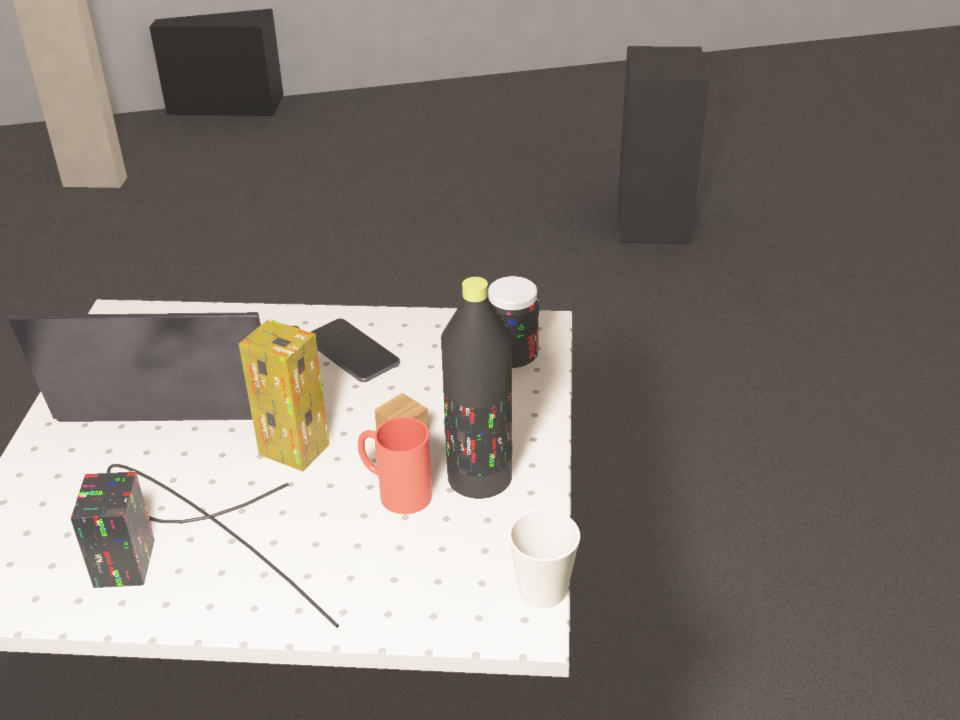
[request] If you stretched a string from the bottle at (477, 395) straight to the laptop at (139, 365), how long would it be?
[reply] 49 centimetres
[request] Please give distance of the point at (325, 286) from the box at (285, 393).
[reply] 206 centimetres
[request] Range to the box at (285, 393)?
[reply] 147 centimetres
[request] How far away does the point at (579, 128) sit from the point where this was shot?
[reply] 435 centimetres
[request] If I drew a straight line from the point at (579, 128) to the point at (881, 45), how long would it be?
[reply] 158 centimetres
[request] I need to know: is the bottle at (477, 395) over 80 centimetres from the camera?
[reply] yes
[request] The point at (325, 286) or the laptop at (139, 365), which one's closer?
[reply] the laptop at (139, 365)
